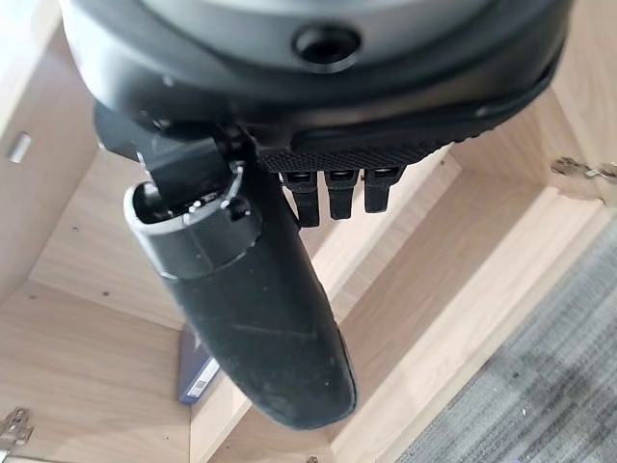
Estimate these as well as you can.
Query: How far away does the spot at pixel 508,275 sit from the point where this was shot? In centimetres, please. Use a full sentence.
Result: The distance between the lens and the spot at pixel 508,275 is 55.3 cm.
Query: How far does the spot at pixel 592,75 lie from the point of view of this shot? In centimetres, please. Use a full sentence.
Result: From where the picture was taken, the spot at pixel 592,75 is about 32.8 cm away.
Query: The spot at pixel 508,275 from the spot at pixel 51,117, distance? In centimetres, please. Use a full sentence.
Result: The spot at pixel 508,275 and the spot at pixel 51,117 sit about 72.8 cm from each other.
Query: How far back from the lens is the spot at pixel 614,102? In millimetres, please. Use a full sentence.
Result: The range from the camera to the spot at pixel 614,102 is 337 mm.
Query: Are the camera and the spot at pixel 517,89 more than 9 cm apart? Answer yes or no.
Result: no
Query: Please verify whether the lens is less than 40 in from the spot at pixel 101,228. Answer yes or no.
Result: yes
